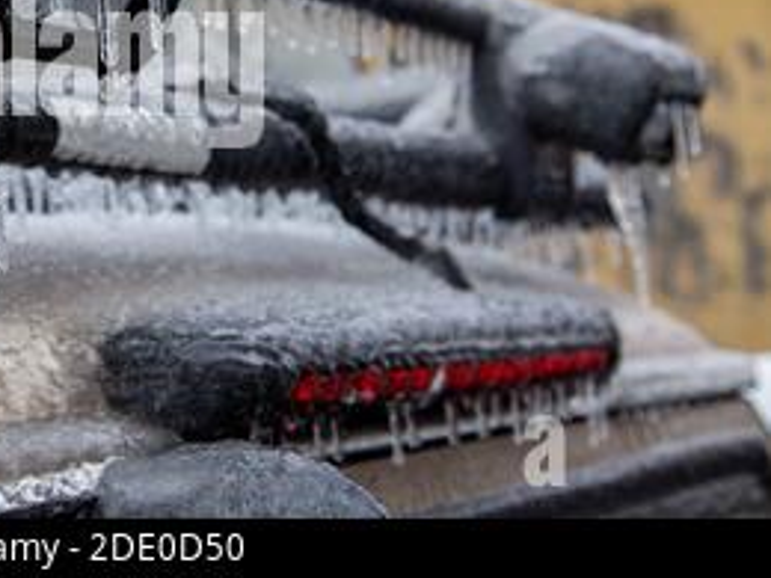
From one end to the other, the icicle at 633,223 is roughly nine centimetres.
From the lens, the black cable is about one hundred thirty-nine centimetres away.
The camera sees the icicle at 633,223 at a depth of one hundred sixty-five centimetres.
